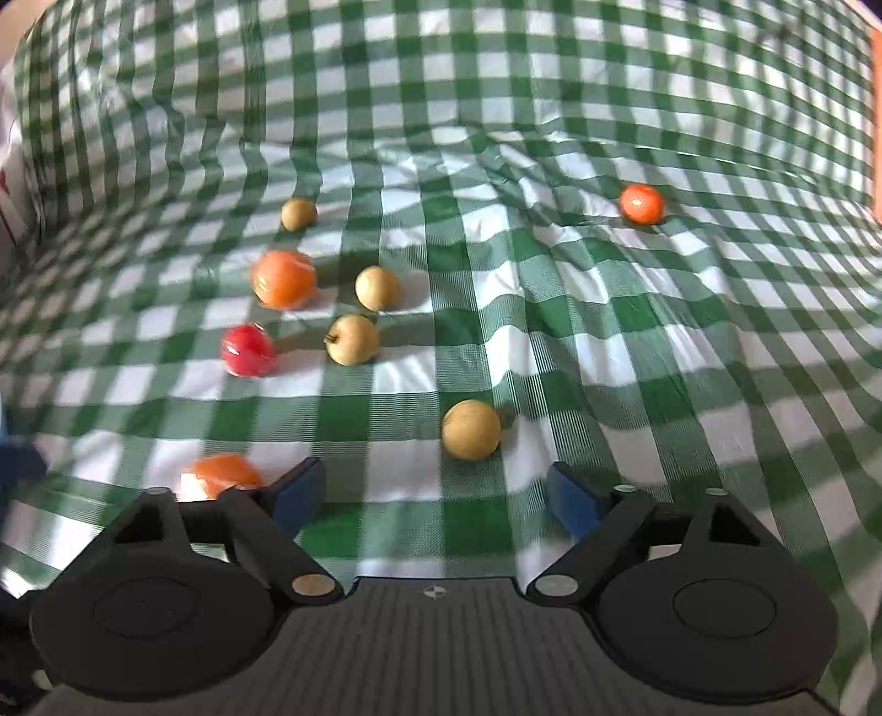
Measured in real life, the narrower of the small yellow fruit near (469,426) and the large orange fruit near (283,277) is the small yellow fruit.
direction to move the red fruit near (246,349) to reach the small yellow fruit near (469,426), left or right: right
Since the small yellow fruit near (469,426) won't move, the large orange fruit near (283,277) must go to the right in the image to meet it.
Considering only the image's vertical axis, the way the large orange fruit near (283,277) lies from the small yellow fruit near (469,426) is up.
